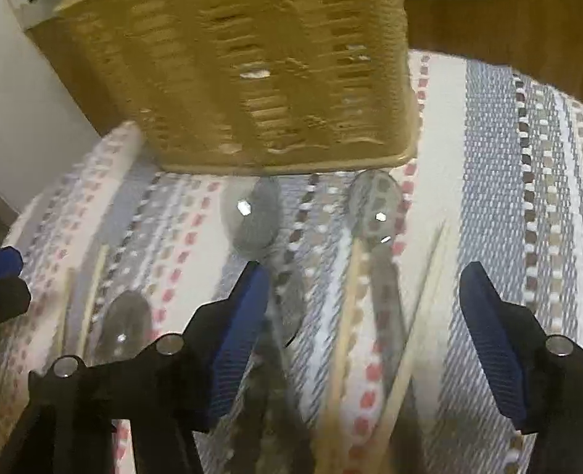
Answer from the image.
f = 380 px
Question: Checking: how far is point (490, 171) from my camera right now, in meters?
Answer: 0.191

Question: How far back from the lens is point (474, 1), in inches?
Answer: 11.1

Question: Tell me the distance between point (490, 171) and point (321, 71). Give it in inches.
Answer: 4.4

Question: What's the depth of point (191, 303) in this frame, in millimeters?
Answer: 213

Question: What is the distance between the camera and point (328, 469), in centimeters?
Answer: 15.0

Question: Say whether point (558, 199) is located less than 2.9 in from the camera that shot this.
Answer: No.

